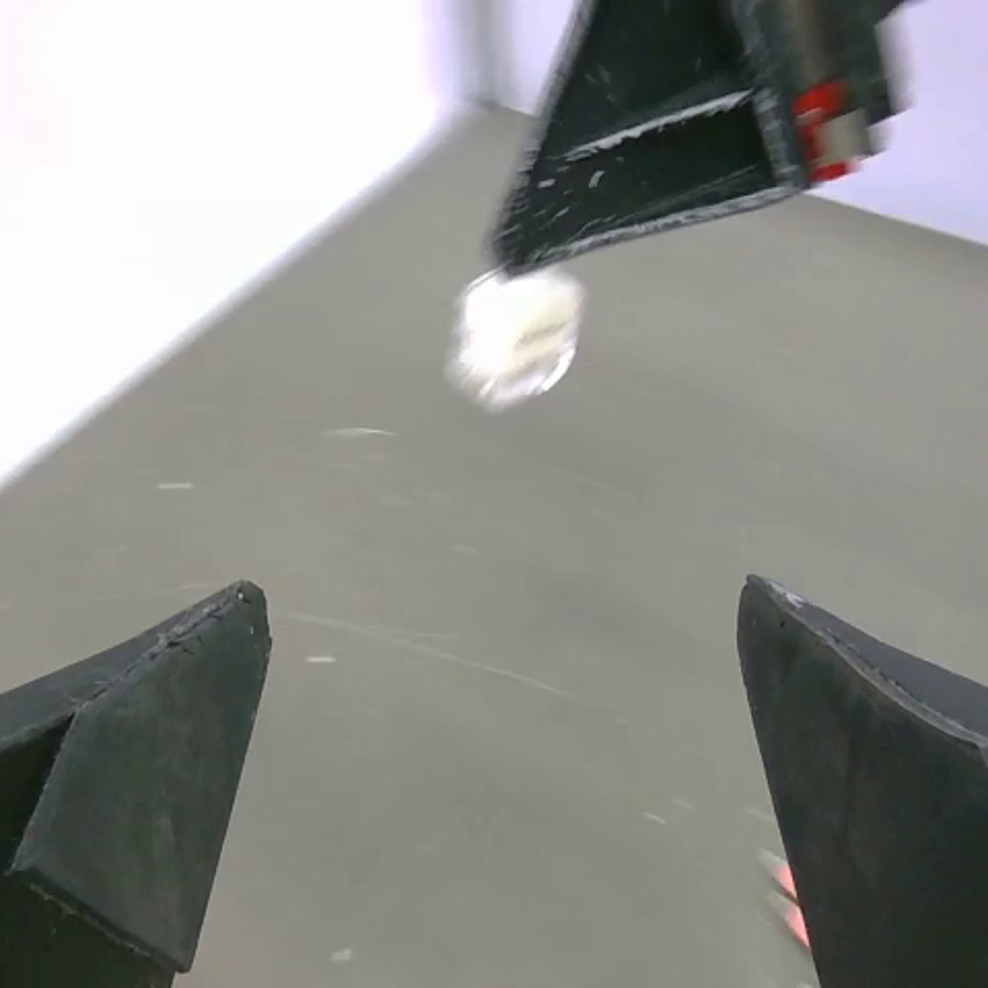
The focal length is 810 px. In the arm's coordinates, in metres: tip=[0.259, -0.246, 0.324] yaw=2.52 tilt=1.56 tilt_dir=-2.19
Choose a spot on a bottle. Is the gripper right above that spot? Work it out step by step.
Bottle: at (517, 324)
Where the gripper would land: (564, 936)
Error right in the picture ~ 0.003 m
Error up in the picture ~ 0.101 m
Picture right, in the arm's axes = (cos(yaw), sin(yaw)) = (cos(2.52), sin(2.52)) = (-0.813, 0.582)
Picture up, in the arm's axes = (-sin(yaw), cos(yaw)) = (-0.582, -0.813)
Move = error right * picture right + error up * picture up = 0.003 * (-0.813, 0.582) + 0.101 * (-0.582, -0.813) = (-0.061, -0.080) m
Target = tip + move = (0.259, -0.246) + (-0.061, -0.080) = (0.198, -0.326) m
Length of the move = sqrt((-0.061)**2 + (-0.080)**2) = 0.101 m
Lined up (within 0.02 m)? 0.101 >= 0.02, so no
